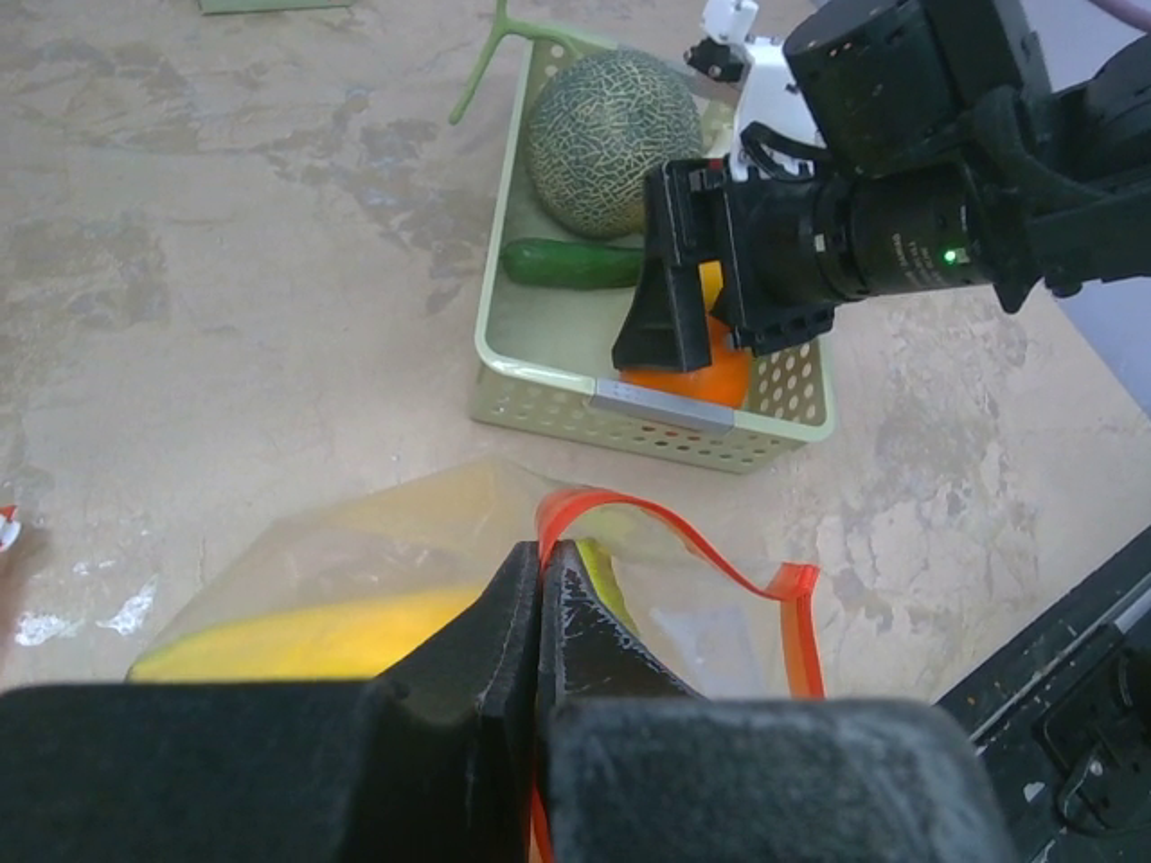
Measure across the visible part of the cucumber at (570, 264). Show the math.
Actual size ~ 3.1 cm
Edges: (569, 287), (573, 241)
Size in the image = sqrt((573 - 569)**2 + (287 - 241)**2) = 46 px
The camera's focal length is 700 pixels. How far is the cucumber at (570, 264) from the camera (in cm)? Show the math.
Distance = focal length * actual size / size in the image = 700 * 3.1 / 46 = 47.2 cm
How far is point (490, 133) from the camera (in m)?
0.535
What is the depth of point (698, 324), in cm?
35.0
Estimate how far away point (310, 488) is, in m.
0.378
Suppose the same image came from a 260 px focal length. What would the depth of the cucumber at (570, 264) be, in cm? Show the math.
Distance = focal length * actual size / size in the image = 260 * 3.1 / 46 = 17.5 cm
